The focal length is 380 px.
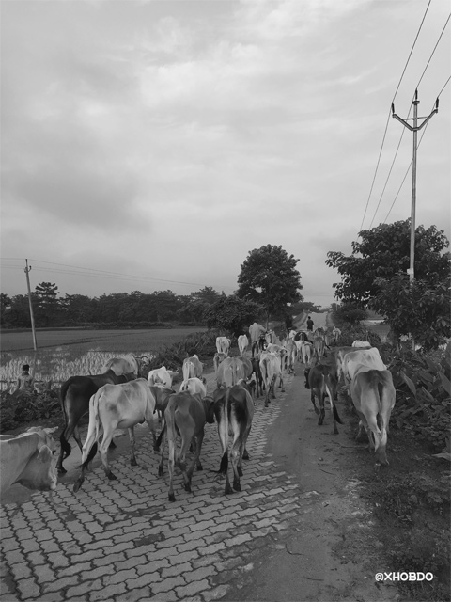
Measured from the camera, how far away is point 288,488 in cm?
510

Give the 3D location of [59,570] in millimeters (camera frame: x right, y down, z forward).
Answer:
(-1564, 2539, 3545)

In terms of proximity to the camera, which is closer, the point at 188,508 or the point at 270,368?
the point at 188,508

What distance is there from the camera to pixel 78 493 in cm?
512

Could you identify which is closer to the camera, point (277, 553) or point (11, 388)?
point (277, 553)

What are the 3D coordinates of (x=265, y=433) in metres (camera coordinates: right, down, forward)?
(0.80, 2.66, 7.57)

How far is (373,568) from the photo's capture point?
3.44m

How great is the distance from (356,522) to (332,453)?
7.05 feet

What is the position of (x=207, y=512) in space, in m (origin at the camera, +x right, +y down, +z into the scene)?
(-0.22, 2.54, 4.53)

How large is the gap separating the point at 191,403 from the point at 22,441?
257cm

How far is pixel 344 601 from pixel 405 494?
76.3 inches

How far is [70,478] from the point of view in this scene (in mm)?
5691

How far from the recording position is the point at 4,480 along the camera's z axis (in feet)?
9.58

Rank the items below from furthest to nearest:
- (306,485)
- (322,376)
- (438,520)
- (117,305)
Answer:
1. (117,305)
2. (322,376)
3. (306,485)
4. (438,520)

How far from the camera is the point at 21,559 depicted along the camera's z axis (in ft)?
12.2

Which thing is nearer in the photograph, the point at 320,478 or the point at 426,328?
the point at 320,478

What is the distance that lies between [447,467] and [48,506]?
552cm

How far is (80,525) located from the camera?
4320mm

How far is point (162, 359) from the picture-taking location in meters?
15.9

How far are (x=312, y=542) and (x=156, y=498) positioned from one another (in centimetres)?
210

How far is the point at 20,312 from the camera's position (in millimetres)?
47250

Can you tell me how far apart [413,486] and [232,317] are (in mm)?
21240

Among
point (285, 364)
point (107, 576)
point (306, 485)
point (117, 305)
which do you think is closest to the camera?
point (107, 576)
